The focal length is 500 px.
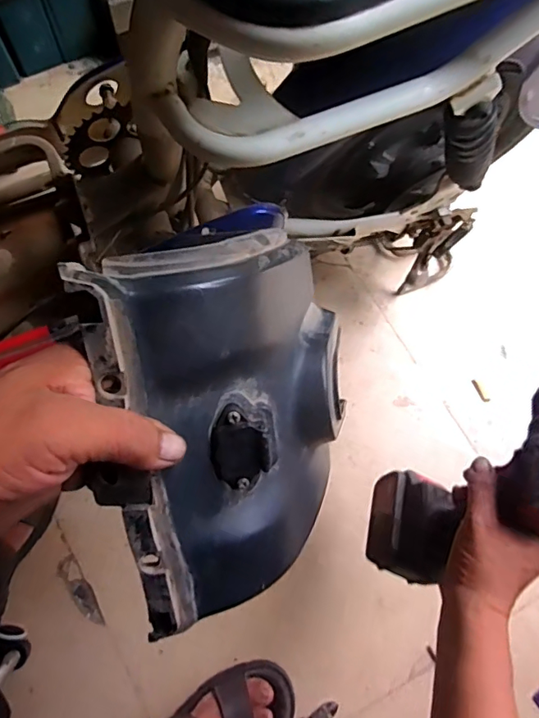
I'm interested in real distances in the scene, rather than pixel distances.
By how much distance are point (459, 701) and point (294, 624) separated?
1.193ft

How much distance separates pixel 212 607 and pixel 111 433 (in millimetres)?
131

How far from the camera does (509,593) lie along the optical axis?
45.5 centimetres

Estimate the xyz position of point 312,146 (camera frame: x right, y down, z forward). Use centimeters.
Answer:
(2.8, -15.6, 37.8)

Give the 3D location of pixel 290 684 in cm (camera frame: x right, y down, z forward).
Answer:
(2.3, 44.1, 68.8)

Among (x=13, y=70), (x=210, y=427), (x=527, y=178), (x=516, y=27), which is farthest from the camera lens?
(x=527, y=178)

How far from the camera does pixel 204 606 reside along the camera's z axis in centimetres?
27.3

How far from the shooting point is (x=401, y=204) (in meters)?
0.621

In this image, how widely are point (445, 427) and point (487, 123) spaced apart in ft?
1.587

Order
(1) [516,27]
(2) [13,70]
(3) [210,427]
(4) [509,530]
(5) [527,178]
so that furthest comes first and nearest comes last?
(5) [527,178] > (2) [13,70] > (4) [509,530] > (1) [516,27] > (3) [210,427]

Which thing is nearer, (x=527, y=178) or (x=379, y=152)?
(x=379, y=152)

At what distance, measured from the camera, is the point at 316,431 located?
315 millimetres

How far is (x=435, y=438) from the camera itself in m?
0.817

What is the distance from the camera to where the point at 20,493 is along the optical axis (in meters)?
0.189

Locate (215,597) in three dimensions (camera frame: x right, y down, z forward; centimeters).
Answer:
(-3.2, 13.1, 27.4)

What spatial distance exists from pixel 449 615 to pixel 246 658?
0.387m

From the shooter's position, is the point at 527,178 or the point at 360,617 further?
the point at 527,178

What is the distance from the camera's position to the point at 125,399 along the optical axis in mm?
233

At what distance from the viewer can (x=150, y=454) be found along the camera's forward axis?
8.67 inches

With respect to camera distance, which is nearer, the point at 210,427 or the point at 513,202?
the point at 210,427

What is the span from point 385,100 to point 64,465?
0.344 meters

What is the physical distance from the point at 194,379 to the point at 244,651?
0.641m

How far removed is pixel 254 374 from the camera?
0.268 m
